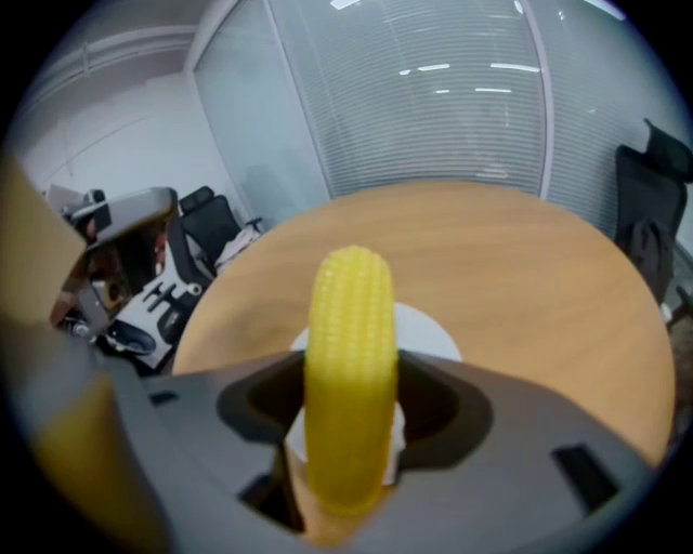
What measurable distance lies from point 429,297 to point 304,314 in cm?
15.2

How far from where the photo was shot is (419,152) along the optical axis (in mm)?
580

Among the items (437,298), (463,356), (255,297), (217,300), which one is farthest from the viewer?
(217,300)

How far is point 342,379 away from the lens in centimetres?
6.9

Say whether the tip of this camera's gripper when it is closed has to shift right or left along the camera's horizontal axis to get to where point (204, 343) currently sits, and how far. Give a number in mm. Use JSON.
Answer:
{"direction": "left", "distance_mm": 223}

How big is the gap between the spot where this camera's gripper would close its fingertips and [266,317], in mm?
151

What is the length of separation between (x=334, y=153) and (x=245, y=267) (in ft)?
2.54

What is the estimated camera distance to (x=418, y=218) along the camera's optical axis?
0.34 m

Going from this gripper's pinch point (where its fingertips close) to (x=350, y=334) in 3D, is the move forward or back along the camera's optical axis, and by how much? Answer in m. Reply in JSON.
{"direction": "back", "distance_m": 0.032}

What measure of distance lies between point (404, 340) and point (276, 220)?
1.59m

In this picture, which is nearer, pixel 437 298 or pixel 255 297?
pixel 437 298

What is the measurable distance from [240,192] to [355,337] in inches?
75.84

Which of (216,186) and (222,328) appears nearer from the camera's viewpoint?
(222,328)

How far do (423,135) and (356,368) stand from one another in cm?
83.0

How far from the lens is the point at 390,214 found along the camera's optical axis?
0.39 m

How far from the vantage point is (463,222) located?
282 millimetres

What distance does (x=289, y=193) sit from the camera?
1.12m

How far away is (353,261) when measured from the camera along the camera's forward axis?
0.307 feet

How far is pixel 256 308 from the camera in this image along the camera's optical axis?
0.23m

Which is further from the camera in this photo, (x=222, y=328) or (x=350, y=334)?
(x=222, y=328)

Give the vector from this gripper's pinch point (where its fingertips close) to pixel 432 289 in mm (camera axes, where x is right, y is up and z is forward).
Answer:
(105, 35, 72)

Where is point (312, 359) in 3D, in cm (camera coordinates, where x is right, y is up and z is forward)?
(-1.9, -4.4, 7.6)

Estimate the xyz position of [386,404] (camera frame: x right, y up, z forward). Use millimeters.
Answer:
(19, -67, 69)

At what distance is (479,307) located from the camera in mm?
142

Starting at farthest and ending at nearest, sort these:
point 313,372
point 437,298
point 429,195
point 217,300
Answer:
point 429,195
point 217,300
point 437,298
point 313,372

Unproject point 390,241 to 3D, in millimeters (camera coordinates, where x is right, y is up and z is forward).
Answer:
(75, 58, 287)
